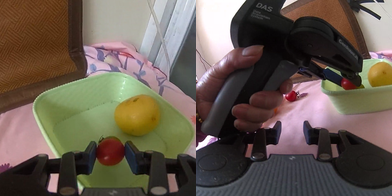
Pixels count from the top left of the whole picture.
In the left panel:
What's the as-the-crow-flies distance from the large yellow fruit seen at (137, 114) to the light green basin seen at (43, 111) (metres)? 0.119 m
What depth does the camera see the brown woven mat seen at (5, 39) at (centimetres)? 20.9 cm
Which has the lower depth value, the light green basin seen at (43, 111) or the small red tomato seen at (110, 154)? the small red tomato
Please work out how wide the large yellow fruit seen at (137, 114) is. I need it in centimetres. 6.4 cm
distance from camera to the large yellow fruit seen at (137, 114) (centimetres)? 19.1 cm
